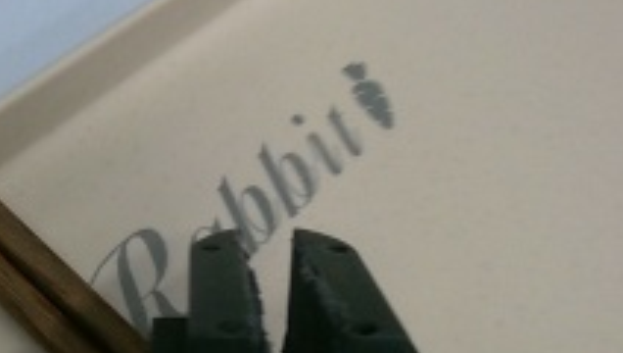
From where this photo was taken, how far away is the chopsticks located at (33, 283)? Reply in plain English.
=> 11.8 centimetres or so.
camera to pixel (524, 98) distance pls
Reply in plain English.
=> The camera is 18.6 centimetres from pixel (524, 98).
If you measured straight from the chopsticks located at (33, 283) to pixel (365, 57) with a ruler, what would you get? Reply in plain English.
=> approx 10.4 centimetres
